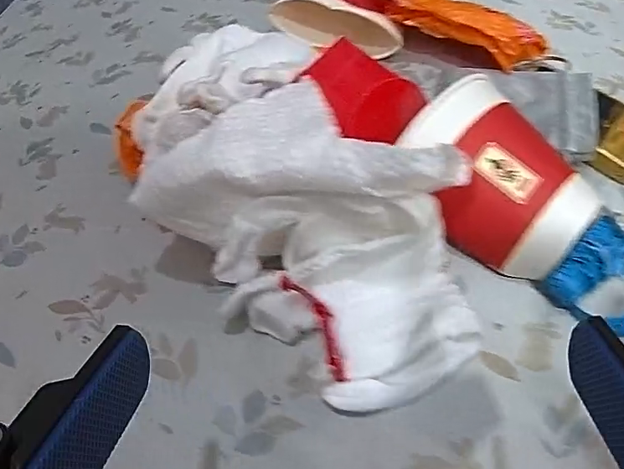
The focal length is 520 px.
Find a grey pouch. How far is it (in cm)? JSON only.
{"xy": [559, 103], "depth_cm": 27.2}
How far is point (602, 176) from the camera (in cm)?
26.2
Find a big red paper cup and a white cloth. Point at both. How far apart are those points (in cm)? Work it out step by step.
Big red paper cup: at (522, 209), depth ~ 20.5 cm
White cloth: at (270, 179), depth ~ 17.0 cm
Gap across the image ~ 9.8 cm
Depth gap = 20.5 - 17.0 = 3.5 cm
Straight-line distance = sqrt(gap across the image**2 + depth gap**2) = sqrt(9.8**2 + 3.5**2) = 10.4 cm
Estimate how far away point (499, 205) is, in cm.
20.9
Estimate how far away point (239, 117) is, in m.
0.18
